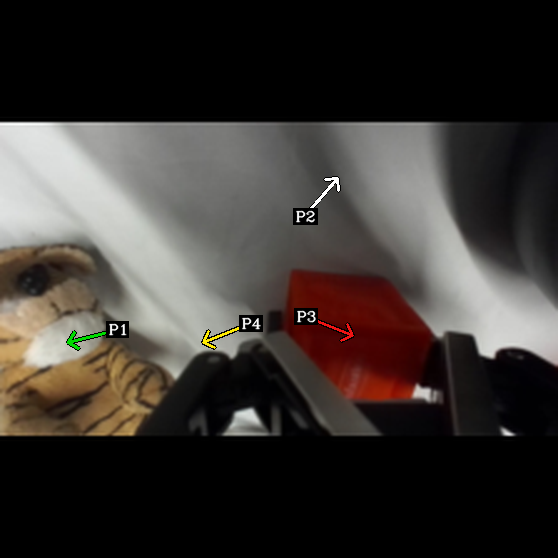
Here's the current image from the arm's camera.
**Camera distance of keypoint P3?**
around 117 mm

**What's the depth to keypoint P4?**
around 179 mm

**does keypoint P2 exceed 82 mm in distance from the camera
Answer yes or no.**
yes

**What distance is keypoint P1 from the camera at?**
around 127 mm

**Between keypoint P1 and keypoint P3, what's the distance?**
around 118 mm

